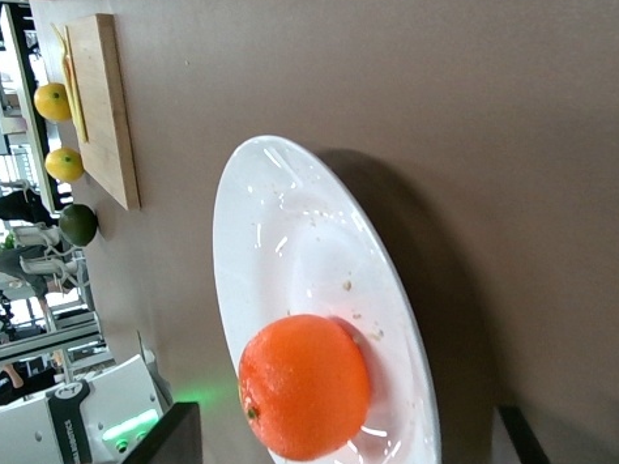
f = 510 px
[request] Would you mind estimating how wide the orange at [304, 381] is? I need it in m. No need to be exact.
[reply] 0.07 m
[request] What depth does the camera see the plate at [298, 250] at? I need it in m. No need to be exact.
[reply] 0.30 m
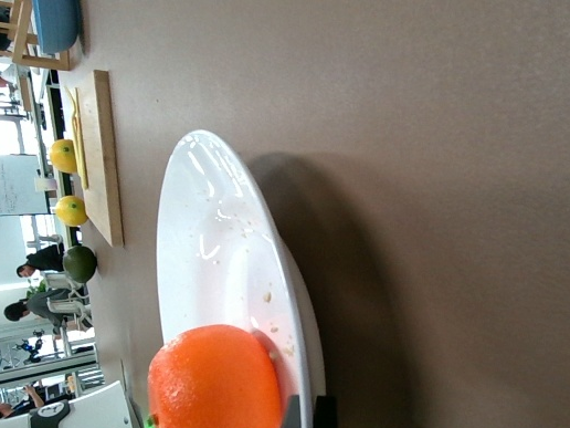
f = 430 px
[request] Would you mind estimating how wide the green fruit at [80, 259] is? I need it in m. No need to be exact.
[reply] 0.07 m
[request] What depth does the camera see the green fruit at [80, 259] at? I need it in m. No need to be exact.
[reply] 0.95 m
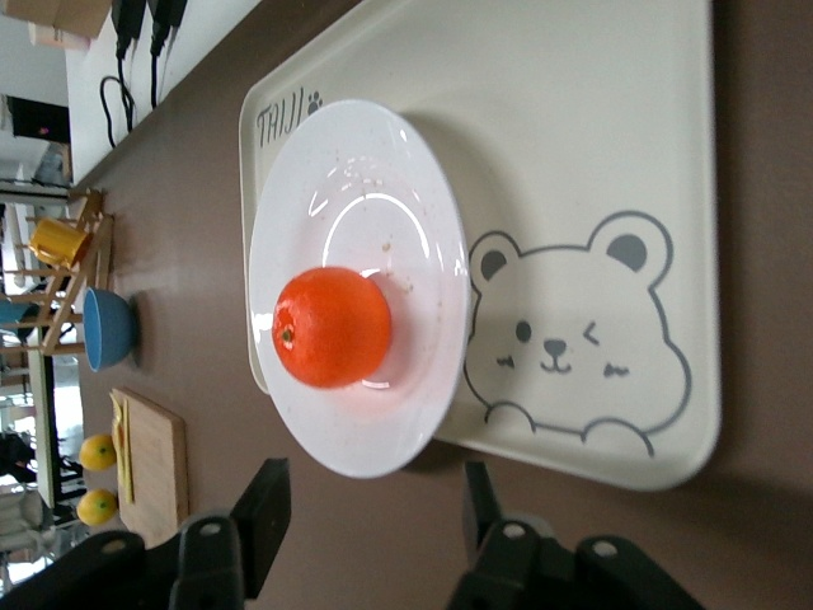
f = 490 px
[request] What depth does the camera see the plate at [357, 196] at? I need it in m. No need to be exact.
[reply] 0.33 m
